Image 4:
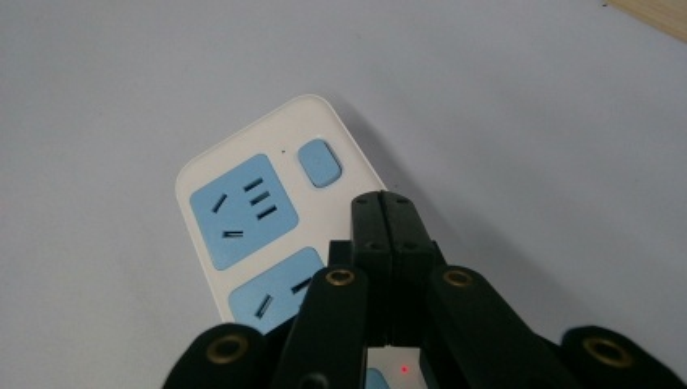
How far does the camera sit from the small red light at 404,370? 8.0 centimetres
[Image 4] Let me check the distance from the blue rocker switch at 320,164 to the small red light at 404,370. 7.2 centimetres
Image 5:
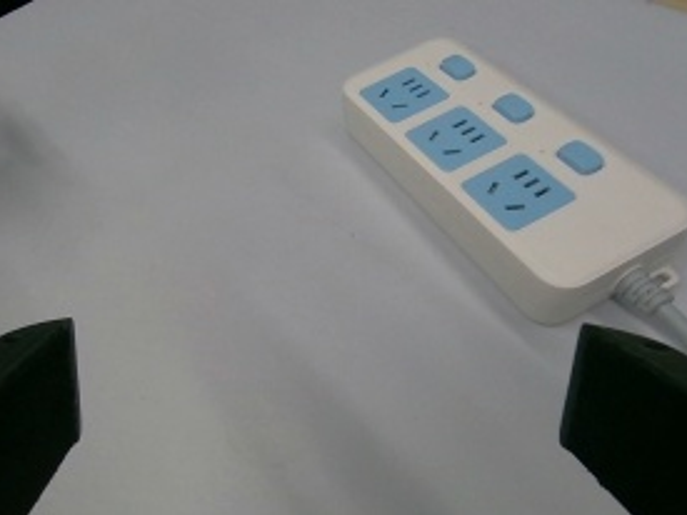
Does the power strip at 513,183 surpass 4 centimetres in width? yep
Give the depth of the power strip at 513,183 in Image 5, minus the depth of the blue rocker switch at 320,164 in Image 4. 10.5 centimetres
